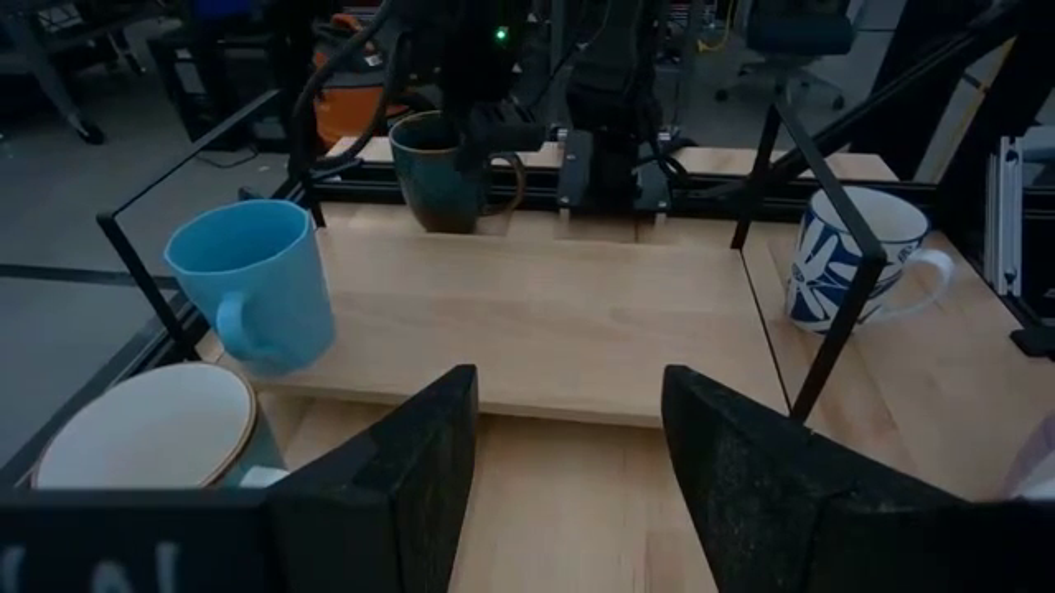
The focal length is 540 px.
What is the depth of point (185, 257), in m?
0.336
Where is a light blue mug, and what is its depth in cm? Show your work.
Location: (233, 244)
Opposite edges: (230, 207), (272, 374)
Span in the image = √((272 - 230)² + (374 - 207)²) = 172 px
Physical span ≈ 12.0 cm
Distance from the camera = focal length · physical span / span in the image = 540 · 12.0 / 172 = 37.7 cm
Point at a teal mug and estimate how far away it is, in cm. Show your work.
Location: (445, 191)
Opposite edges: (426, 112), (481, 215)
Span in the image = √((481 - 426)² + (215 - 112)²) = 117 px
Physical span ≈ 12.1 cm
Distance from the camera = focal length · physical span / span in the image = 540 · 12.1 / 117 = 55.8 cm
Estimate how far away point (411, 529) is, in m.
0.065
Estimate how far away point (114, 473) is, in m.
0.238
